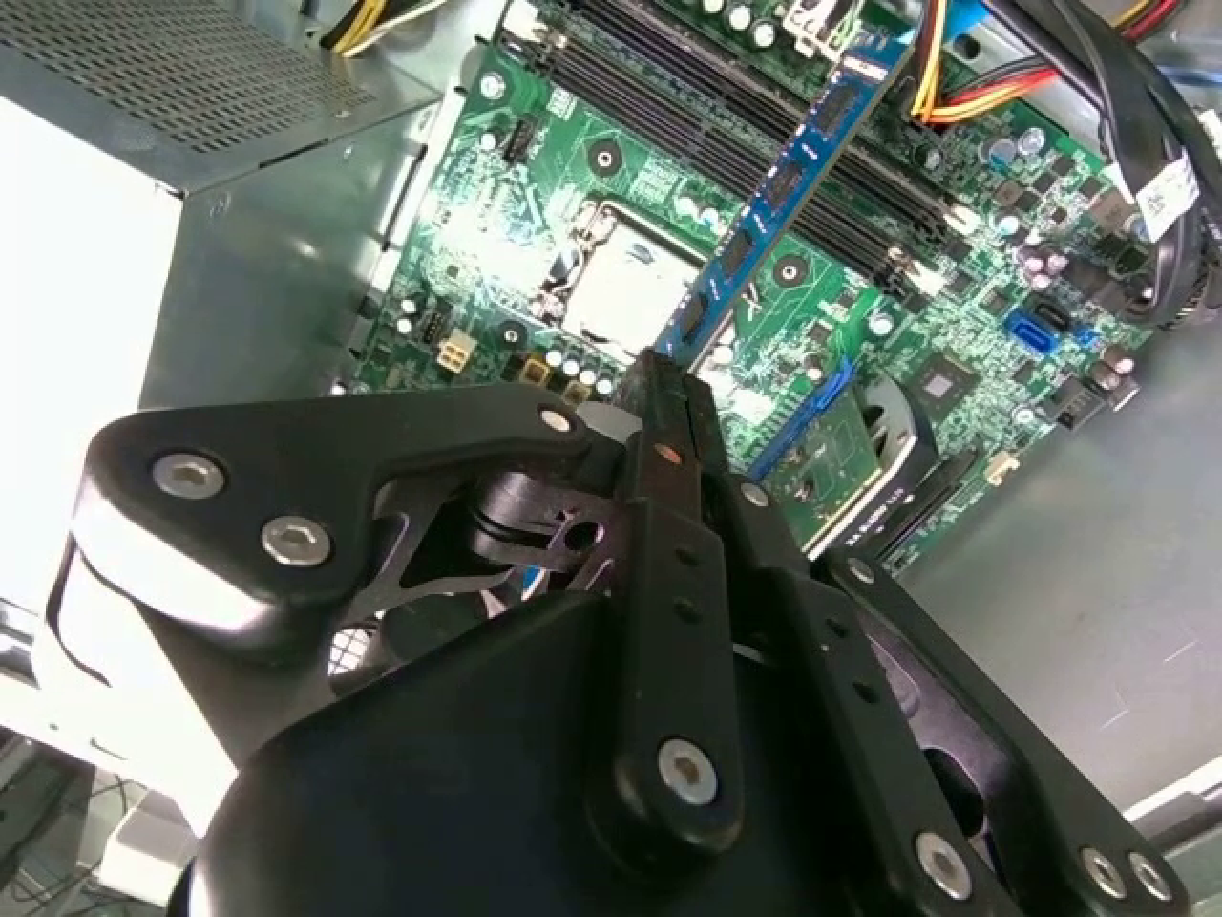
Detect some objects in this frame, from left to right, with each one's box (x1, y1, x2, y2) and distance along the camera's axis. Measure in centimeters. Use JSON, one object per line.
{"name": "metal power supply", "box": [0, 0, 439, 608], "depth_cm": 13.7}
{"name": "green expansion card", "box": [353, 0, 1148, 569], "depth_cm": 26.5}
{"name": "black cable bundle", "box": [983, 0, 1222, 327], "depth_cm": 17.2}

